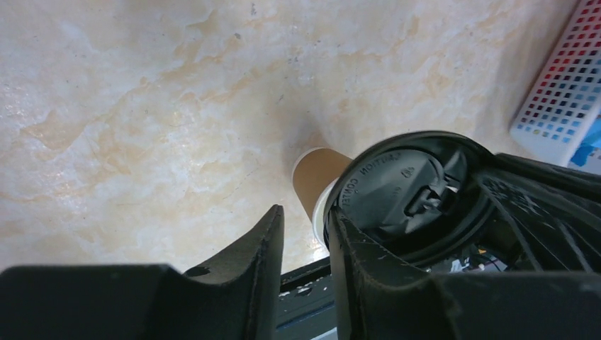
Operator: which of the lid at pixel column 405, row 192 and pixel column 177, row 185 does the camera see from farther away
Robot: Pixel column 177, row 185 is more distant.
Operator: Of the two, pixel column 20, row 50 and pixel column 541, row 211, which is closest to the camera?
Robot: Going with pixel column 541, row 211.
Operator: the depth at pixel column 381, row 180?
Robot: 155 millimetres, roughly.
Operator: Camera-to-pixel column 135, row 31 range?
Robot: Approximately 235 millimetres.
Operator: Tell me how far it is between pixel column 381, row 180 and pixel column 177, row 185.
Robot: I'd say 218 millimetres.
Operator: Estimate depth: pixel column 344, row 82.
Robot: Somewhere near 323 millimetres.
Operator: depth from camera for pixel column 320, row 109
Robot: About 326 millimetres from the camera.
